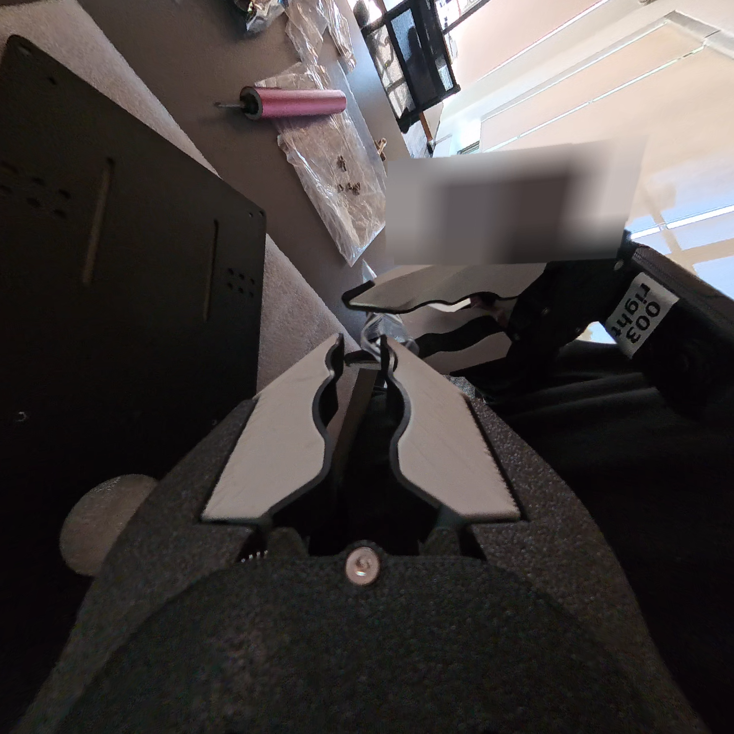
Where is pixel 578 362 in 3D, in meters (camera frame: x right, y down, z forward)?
(0.226, -0.004, 0.329)

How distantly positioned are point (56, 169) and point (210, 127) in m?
0.112

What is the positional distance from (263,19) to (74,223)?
0.254 m

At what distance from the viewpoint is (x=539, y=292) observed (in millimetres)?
170

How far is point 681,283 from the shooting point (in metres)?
0.152

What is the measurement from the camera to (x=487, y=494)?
0.067 metres

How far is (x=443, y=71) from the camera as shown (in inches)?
63.84

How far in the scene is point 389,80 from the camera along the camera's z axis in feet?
8.832

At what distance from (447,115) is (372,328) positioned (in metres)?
6.217

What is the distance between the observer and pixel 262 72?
262mm

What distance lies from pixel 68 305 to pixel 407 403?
0.151 metres

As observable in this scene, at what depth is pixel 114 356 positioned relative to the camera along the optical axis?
0.143 meters

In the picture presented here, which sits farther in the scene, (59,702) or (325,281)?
(325,281)

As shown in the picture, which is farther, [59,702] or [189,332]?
[189,332]

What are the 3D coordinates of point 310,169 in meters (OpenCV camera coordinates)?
(-0.053, -0.188, 0.292)

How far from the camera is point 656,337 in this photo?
0.514 ft

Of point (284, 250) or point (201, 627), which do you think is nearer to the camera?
point (201, 627)

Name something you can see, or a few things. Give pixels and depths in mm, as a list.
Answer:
- large plastic bag (341, 190): 338 mm
- black plate (119, 278): 149 mm
